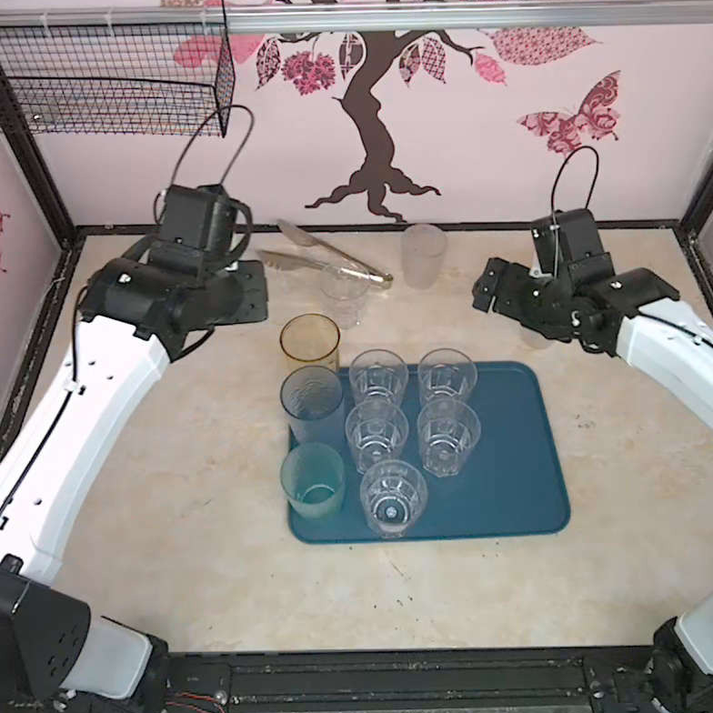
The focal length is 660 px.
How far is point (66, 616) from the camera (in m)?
0.45
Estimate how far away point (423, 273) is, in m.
1.14
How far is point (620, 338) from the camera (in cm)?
60.9
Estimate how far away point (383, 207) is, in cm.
124.4
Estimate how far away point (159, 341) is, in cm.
50.3
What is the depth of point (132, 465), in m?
0.94
